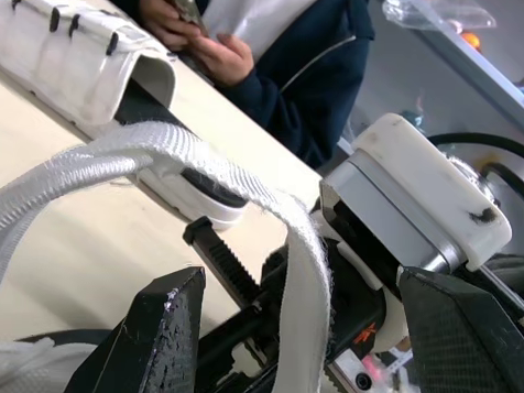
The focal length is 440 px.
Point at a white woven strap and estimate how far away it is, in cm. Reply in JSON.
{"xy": [72, 52], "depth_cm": 29.5}
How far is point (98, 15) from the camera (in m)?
0.299
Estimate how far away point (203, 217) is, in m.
0.193
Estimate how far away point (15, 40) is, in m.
0.295
